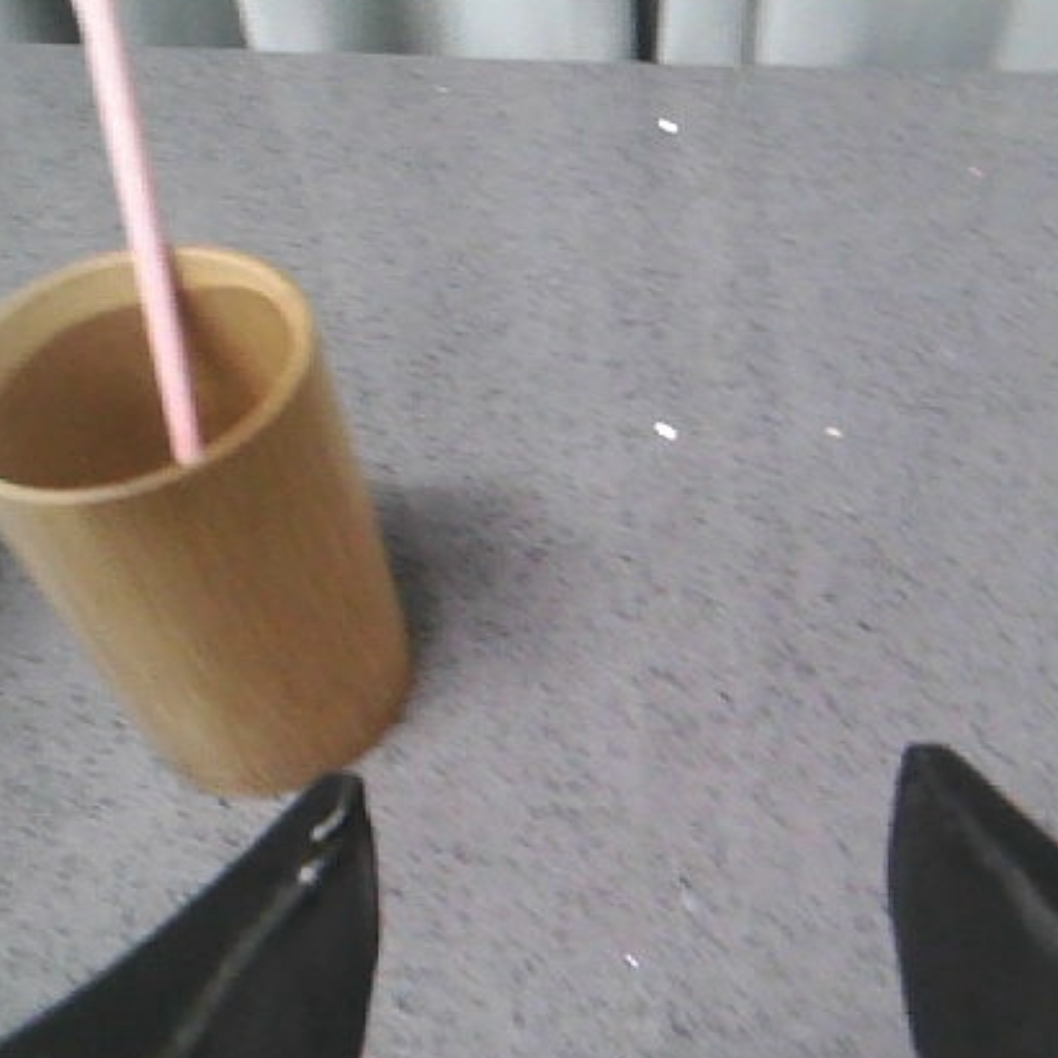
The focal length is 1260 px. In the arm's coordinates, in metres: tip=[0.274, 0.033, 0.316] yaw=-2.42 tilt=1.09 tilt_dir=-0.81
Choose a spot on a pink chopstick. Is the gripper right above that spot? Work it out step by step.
Pink chopstick: pixel (135, 176)
Where the gripper would land: below the image
Gap right in the image: about -0.117 m
Gap up in the image: about 0.197 m
Image right, in the arm's axes = (cos(yaw), sin(yaw)) = (cos(-2.42), sin(-2.42)) = (-0.751, -0.661)
Image up, in the arm's axes = (-sin(yaw), cos(yaw)) = (0.661, -0.751)
Move = gap right * image right + gap up * image up = -0.117 * (-0.751, -0.661) + 0.197 * (0.661, -0.751) = (0.218, -0.071) m
Goal = tip + move = (0.274, 0.033) + (0.218, -0.071) = (0.492, -0.038) m
Length of the move = sqrt(0.218^2 + (-0.071)^2) = 0.229 m
Lined up (within 0.02 m)? 0.229 >= 0.02, so no
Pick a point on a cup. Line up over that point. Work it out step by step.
Cup: pixel (227, 590)
Where the gripper would land: below the image
Gap right in the image: about -0.101 m
Gap up in the image: about 0.121 m
Image right, in the arm's axes = (cos(yaw), sin(yaw)) = (cos(-2.42), sin(-2.42)) = (-0.751, -0.661)
Image up, in the arm's axes = (-sin(yaw), cos(yaw)) = (0.661, -0.751)
Move = gap right * image right + gap up * image up = -0.101 * (-0.751, -0.661) + 0.121 * (0.661, -0.751) = (0.156, -0.024) m
Goal = tip + move = (0.274, 0.033) + (0.156, -0.024) = (0.430, 0.009) m
Length of the move = sqrt(0.156^2 + (-0.024)^2) = 0.158 m
Already lined up (within 0.02 m)? 0.158 >= 0.02, so no
